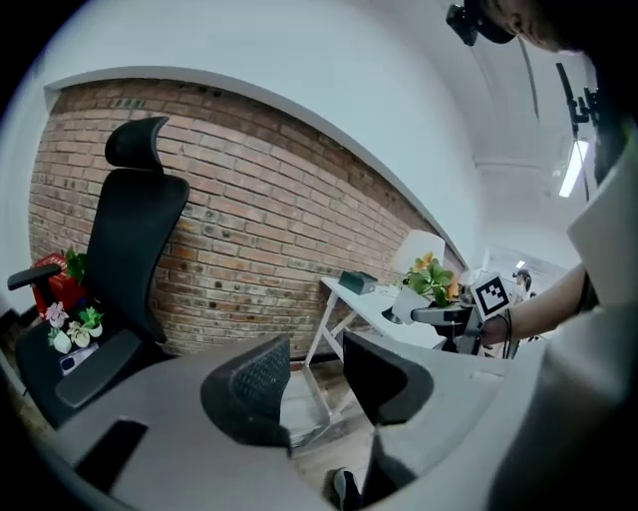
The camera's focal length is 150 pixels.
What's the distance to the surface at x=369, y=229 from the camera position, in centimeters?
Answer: 94.7 cm.
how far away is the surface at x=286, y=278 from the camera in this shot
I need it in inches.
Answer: 30.8 in.
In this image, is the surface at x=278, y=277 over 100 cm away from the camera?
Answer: No.
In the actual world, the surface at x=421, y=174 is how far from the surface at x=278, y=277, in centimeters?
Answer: 113.2 cm.
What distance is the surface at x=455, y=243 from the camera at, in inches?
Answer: 59.0 in.
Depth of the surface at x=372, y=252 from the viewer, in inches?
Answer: 40.2 in.
